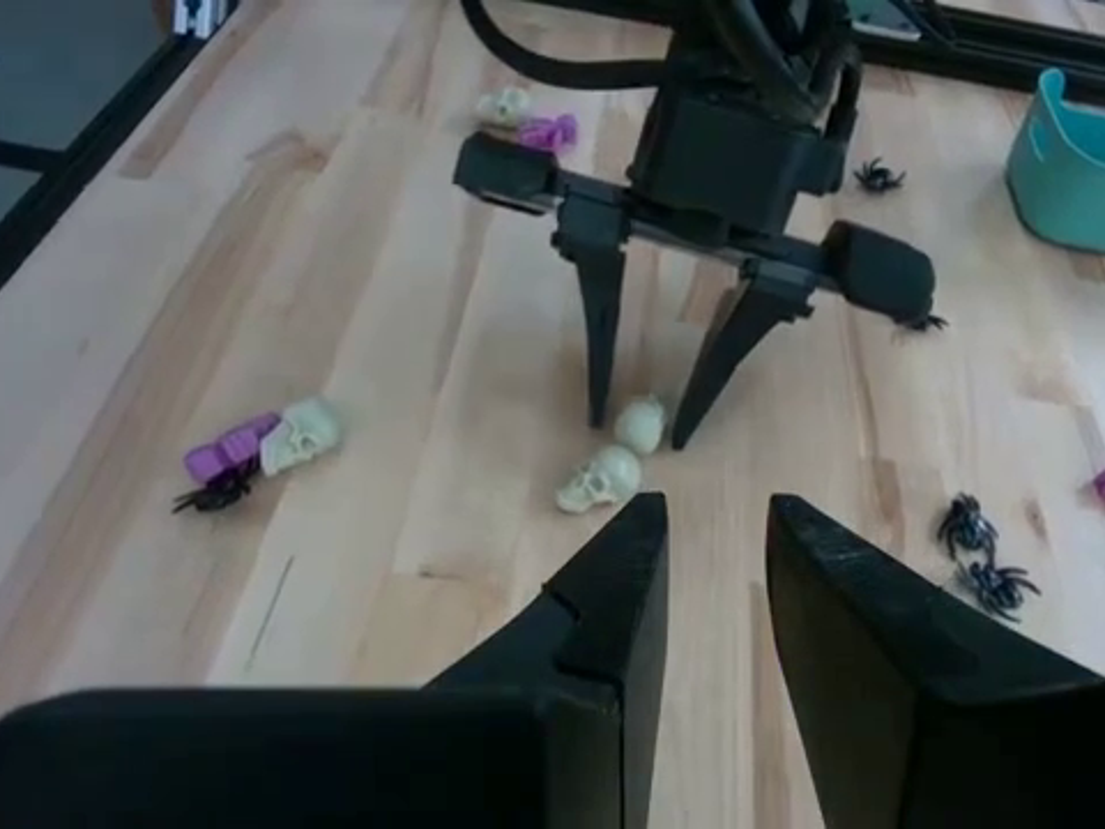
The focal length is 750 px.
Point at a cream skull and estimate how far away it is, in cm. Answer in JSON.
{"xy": [604, 482], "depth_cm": 28.4}
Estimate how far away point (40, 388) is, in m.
0.28
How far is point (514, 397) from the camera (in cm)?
31.5
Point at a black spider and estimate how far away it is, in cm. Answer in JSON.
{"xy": [875, 176], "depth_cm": 44.8}
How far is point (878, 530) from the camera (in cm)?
30.4
